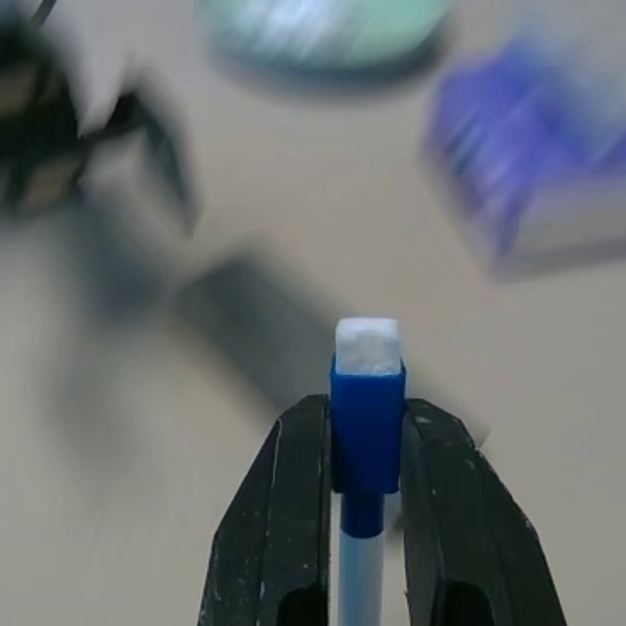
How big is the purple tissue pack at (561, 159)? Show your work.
True size ≈ 13.5 cm
Edges: (495, 54), (614, 244)
Size in pixels = √((614 - 495)² + (244 - 54)²) = 224 px
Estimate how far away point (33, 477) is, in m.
0.285
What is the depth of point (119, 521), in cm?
27.6
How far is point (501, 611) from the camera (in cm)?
7.6
